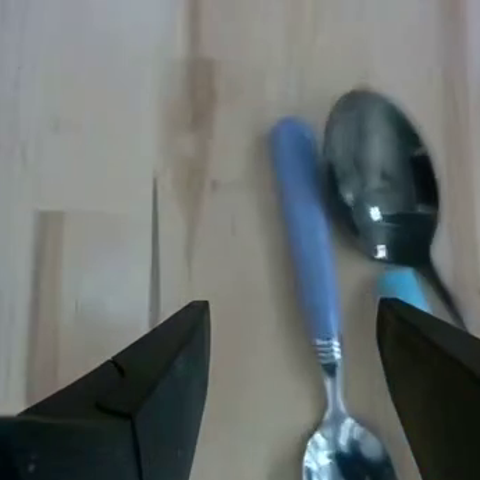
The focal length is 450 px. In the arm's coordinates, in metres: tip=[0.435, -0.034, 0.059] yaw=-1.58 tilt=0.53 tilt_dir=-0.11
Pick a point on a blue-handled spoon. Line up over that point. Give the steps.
Blue-handled spoon: at (305, 294)
Where the gripper would land: (279, 322)
Error right in the picture ≈ 0.010 m
Error up in the picture ≈ 0.011 m
Picture right, in the arm's axes = (cos(yaw), sin(yaw)) = (cos(-1.58), sin(-1.58)) = (-0.009, -1.000)
Picture up, in the arm's axes = (-sin(yaw), cos(yaw)) = (1.000, -0.009)
Move = error right × picture right + error up × picture up = 0.010 × (-0.009, -1.000) + 0.011 × (1.000, -0.009) = (0.011, -0.010) m
Goal = tip + move = (0.435, -0.034) + (0.011, -0.010) = (0.446, -0.044) m
Distance to move = √(0.011² + (-0.010)²) = 0.015 m
Lined up to begin with (within 0.02 m)? 0.015 < 0.02, so yes
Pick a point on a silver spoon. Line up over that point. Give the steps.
Silver spoon: at (381, 196)
Where the gripper would land: (279, 322)
Error right in the picture ≈ 0.038 m
Error up in the picture ≈ 0.047 m
Picture right, in the arm's axes = (cos(yaw), sin(yaw)) = (cos(-1.58), sin(-1.58)) = (-0.009, -1.000)
Picture up, in the arm's axes = (-sin(yaw), cos(yaw)) = (1.000, -0.009)
Move = error right × picture right + error up × picture up = 0.038 × (-0.009, -1.000) + 0.047 × (1.000, -0.009) = (0.047, -0.038) m
Goal = tip + move = (0.435, -0.034) + (0.047, -0.038) = (0.482, -0.072) m
Distance to move = √(0.047² + (-0.038)²) = 0.060 m
Lined up to begin with (within 0.02 m)? 0.060 ≥ 0.02, so no
